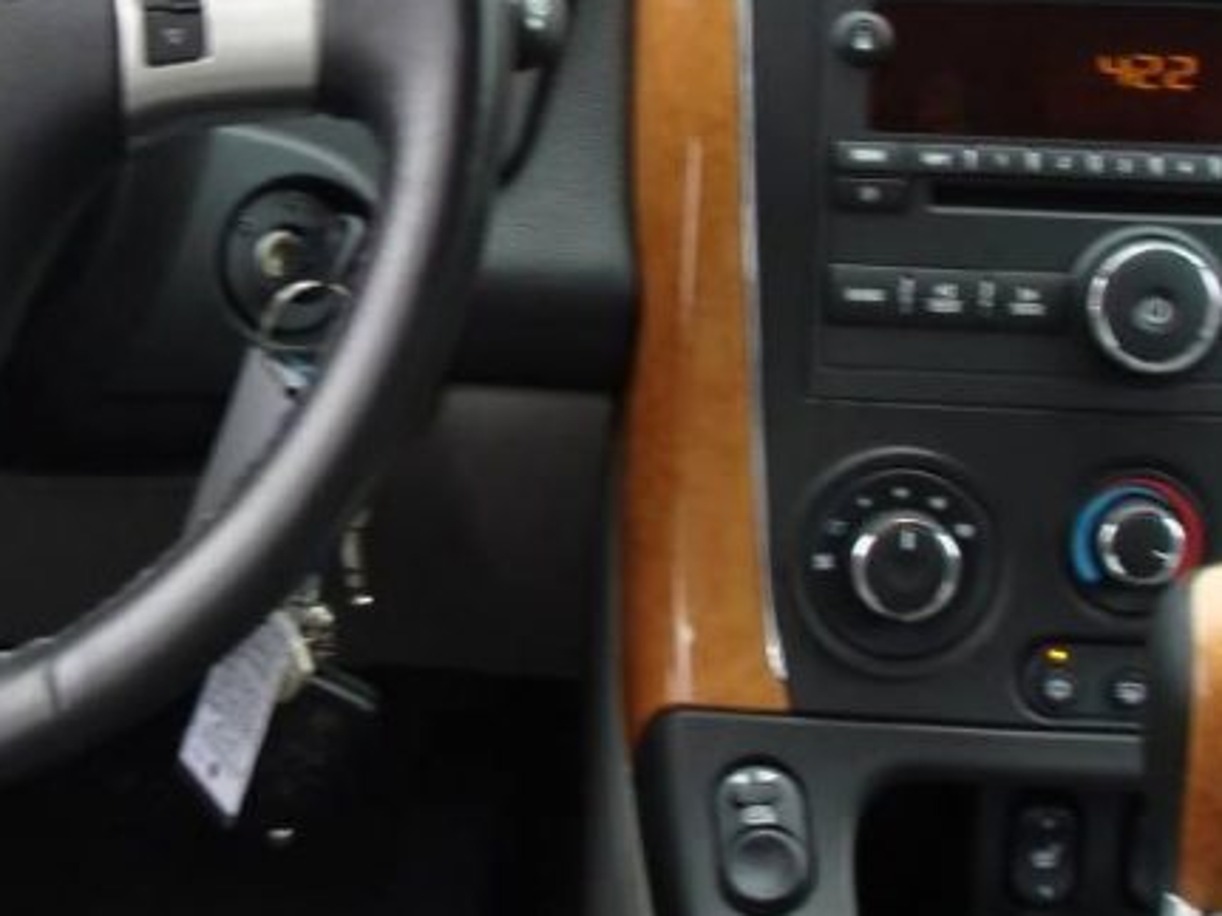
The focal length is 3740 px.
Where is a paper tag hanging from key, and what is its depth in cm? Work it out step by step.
Position in the image: (242, 710)
Opposite edges: (205, 798), (287, 611)
Apparent size = sqrt((287 - 205)^2 + (798 - 611)^2) = 204 px
Physical size ≈ 5.8 cm
Distance = focal length * physical size / apparent size = 3740 * 5.8 / 204 = 106.3 cm
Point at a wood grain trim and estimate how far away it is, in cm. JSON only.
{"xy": [690, 248], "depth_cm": 110.7}
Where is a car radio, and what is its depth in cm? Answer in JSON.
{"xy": [1152, 197], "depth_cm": 110.0}
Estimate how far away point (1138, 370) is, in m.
1.085
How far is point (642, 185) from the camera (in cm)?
111.9
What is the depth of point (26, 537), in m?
1.239
